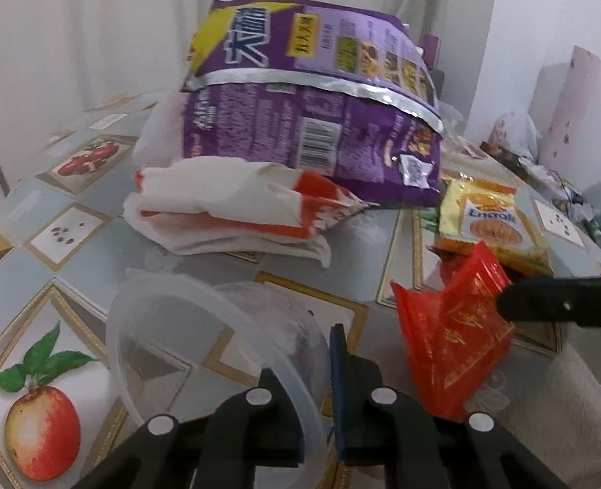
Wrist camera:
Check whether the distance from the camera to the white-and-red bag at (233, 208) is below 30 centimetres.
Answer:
Yes.
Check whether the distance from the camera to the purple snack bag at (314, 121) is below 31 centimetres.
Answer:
Yes.
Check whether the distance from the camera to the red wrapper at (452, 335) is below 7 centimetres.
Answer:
No.
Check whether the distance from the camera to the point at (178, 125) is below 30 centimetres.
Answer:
Yes.
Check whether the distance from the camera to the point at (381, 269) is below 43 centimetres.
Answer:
Yes.
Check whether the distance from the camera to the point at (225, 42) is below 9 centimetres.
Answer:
No.
